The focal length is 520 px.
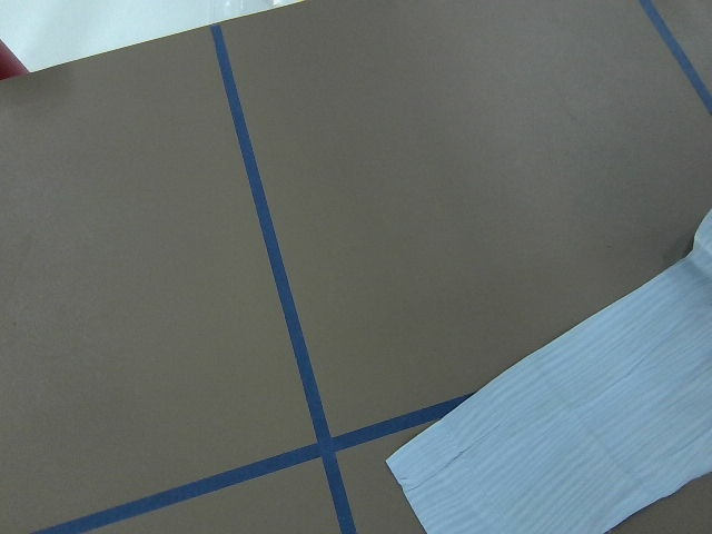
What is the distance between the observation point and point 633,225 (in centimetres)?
41.6

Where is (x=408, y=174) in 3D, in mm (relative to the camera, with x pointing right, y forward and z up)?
(44, 436, 81)

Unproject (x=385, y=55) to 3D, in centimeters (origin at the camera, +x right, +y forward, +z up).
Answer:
(2.7, 47.7, 19.8)

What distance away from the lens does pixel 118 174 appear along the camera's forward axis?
0.444 m

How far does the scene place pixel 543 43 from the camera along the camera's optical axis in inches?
18.77

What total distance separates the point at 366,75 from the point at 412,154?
9.1 cm

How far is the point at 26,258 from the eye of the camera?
42.1 cm

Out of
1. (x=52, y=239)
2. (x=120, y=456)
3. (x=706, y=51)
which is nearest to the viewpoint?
(x=120, y=456)

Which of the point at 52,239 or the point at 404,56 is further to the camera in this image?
the point at 404,56

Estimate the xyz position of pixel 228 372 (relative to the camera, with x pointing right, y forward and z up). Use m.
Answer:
(-0.095, 0.386, -0.076)

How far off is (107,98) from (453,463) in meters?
0.427

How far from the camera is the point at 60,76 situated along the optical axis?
18.83 inches

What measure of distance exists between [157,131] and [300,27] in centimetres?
16.7

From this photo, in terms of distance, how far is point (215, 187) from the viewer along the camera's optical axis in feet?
1.433

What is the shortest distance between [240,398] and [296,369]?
0.045m

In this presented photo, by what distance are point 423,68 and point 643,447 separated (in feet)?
1.167

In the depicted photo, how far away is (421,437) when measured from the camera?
0.366m

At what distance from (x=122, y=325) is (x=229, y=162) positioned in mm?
159

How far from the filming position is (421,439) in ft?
1.198

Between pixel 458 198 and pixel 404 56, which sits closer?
pixel 458 198

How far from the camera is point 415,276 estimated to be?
407mm

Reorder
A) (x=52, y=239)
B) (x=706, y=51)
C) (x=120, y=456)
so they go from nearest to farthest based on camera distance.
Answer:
1. (x=120, y=456)
2. (x=52, y=239)
3. (x=706, y=51)

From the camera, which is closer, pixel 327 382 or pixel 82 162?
pixel 327 382
